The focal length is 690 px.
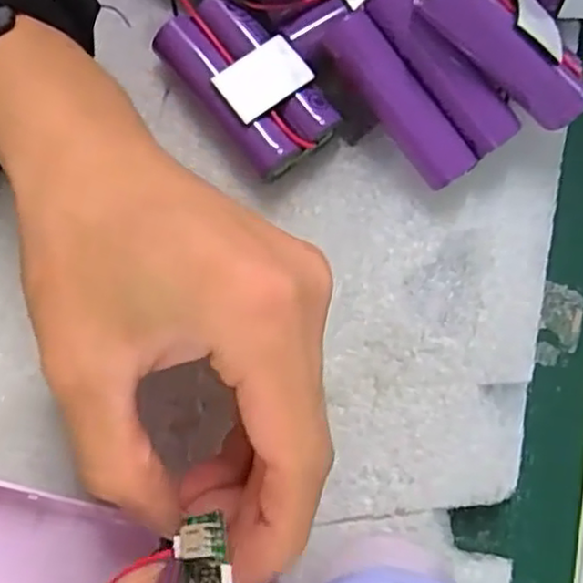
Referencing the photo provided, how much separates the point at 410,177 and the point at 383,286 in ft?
0.137

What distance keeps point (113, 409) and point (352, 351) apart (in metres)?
0.093

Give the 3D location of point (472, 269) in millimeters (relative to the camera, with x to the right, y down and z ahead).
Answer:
(63, -8, 245)

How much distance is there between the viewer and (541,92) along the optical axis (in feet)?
0.745

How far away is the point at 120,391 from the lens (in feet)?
0.556

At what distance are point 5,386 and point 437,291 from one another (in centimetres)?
15.2

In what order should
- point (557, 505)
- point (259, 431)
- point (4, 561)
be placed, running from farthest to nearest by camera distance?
point (557, 505), point (4, 561), point (259, 431)

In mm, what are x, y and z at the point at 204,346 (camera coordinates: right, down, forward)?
(-20, 13, 159)

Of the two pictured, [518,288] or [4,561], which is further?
[518,288]

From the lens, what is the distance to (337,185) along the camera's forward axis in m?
0.250

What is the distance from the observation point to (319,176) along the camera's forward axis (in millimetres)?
249

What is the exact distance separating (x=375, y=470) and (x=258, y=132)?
0.118m

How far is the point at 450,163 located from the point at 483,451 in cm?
9.6

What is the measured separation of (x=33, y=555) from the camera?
0.706 feet

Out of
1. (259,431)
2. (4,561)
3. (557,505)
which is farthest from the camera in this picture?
(557,505)

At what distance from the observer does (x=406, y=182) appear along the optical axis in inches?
9.83

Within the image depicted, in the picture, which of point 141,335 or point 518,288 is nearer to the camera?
point 141,335

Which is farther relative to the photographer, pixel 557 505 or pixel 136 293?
pixel 557 505

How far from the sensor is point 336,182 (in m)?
0.250

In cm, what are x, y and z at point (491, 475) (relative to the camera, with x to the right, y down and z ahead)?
(6.5, 5.9, 22.9)

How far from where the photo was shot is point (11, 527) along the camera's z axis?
0.217 meters

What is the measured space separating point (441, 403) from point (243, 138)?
11.1cm

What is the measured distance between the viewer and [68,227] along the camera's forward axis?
170 millimetres
